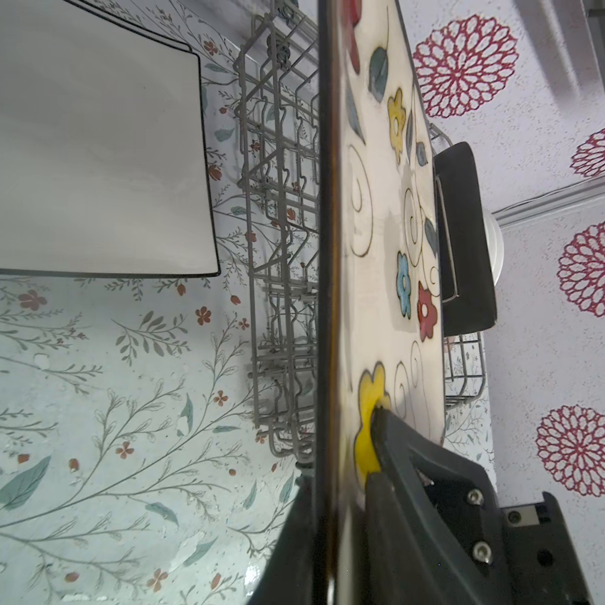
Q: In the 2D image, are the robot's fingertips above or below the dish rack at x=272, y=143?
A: below
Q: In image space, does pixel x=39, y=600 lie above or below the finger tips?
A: below
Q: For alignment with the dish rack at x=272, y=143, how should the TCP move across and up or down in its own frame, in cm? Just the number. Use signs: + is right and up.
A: (-9.0, 6.0)
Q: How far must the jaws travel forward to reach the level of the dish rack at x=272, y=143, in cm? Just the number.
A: 42.0
